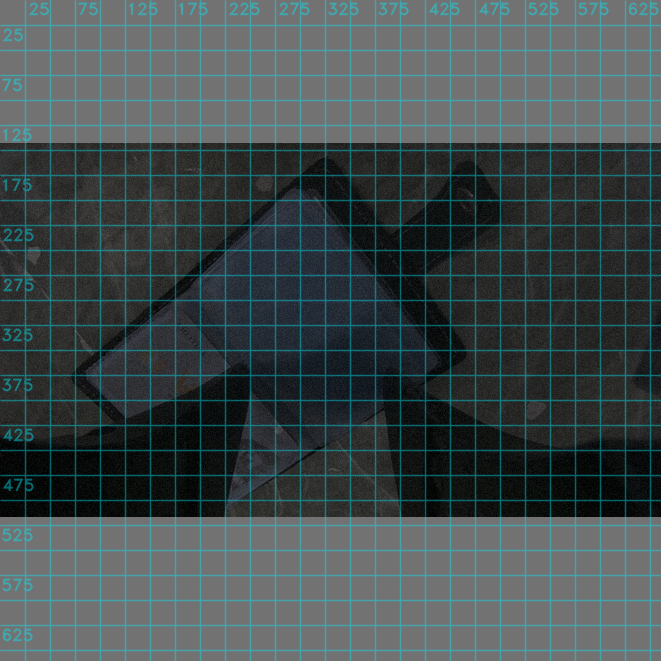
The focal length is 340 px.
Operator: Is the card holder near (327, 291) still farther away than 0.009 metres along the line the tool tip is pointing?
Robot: Yes
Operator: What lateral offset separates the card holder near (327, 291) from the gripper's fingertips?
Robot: Right: 0.005 metres
